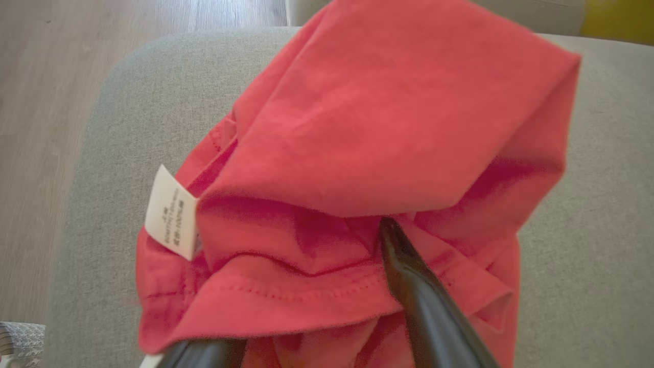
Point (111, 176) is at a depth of 19.3 cm.
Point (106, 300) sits 15.3 cm from the camera.
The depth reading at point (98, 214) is 18.0 cm.
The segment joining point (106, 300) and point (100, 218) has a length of 5.9 cm.
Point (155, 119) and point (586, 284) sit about 37.8 cm from each other.
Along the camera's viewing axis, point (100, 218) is 17.8 cm out.
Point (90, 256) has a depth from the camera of 16.7 cm.
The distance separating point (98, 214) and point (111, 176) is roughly 3.1 cm.
